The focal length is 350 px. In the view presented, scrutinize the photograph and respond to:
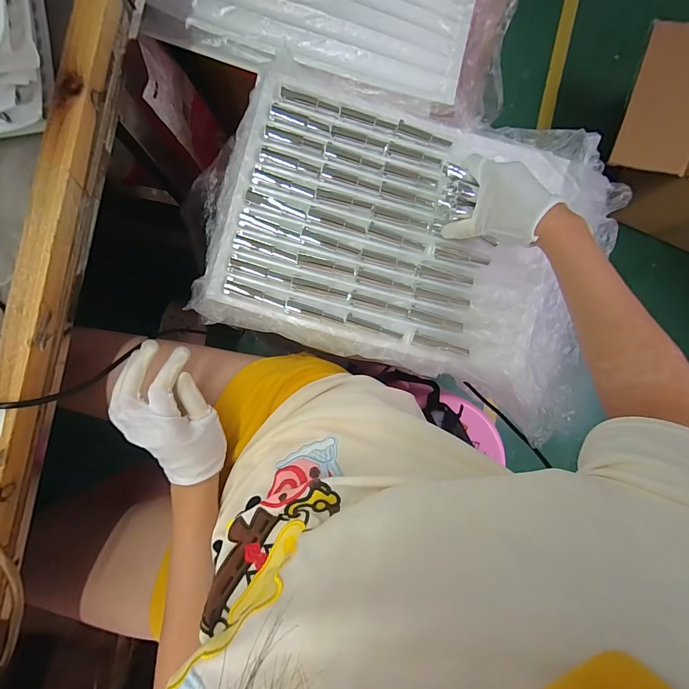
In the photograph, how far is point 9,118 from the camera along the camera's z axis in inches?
12.39

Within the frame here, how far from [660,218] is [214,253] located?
1254 millimetres

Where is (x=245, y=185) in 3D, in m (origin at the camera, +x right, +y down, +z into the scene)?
(-0.125, -0.201, 0.437)

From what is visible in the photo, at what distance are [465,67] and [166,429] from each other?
616mm

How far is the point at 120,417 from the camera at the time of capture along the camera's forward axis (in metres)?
0.33

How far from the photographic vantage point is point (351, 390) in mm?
416

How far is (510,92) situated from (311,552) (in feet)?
4.49

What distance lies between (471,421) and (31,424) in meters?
0.68

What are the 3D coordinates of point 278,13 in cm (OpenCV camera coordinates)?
(-8.6, -43.4, 45.4)

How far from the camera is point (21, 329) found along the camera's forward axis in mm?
308

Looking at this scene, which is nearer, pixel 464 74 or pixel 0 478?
pixel 0 478

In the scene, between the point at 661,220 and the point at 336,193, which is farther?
the point at 661,220

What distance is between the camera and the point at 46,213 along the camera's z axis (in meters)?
0.31

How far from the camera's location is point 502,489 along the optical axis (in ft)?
0.76

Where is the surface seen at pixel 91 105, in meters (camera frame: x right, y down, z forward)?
(-0.237, -0.224, 0.324)

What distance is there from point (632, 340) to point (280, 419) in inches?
14.49

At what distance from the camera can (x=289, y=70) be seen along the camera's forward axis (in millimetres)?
434

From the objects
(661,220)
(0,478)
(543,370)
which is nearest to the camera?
(0,478)

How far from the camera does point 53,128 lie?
0.31 meters

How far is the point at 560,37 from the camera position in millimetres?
1103

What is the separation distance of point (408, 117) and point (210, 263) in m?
0.33

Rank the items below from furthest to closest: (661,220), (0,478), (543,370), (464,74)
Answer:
(661,220)
(464,74)
(543,370)
(0,478)
